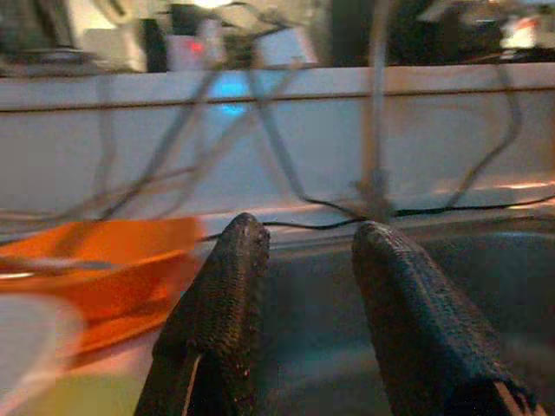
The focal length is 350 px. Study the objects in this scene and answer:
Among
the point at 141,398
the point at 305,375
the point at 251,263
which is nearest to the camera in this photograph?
the point at 141,398

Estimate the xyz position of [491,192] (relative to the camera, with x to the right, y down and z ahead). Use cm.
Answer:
(35.5, -2.6, 59.5)

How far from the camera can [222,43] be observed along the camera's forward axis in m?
0.486

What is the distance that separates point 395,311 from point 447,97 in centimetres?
55.8

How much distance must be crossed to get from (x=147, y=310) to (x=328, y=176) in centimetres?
32.6

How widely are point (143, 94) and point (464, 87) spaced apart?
0.471 meters

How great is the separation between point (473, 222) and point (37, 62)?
621 mm

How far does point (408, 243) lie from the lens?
8.2cm

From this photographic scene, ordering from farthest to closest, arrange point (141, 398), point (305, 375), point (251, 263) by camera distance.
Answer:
point (305, 375) → point (251, 263) → point (141, 398)

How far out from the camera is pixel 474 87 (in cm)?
54.2

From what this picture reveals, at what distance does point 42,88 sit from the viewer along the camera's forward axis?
44.2 cm

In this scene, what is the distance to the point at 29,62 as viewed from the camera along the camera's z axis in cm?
40.6

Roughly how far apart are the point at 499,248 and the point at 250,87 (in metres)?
0.414

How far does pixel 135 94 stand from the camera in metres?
0.461

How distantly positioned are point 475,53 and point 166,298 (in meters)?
0.571

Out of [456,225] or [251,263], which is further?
[456,225]

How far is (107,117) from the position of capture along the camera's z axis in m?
0.471

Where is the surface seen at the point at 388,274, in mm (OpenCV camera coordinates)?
(23, 14, 76)

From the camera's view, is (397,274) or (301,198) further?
(301,198)

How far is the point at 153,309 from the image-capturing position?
31.2 centimetres

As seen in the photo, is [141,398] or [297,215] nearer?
[141,398]

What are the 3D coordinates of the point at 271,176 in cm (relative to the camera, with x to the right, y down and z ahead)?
(-1.5, -4.8, 53.1)

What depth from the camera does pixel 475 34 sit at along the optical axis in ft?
1.806
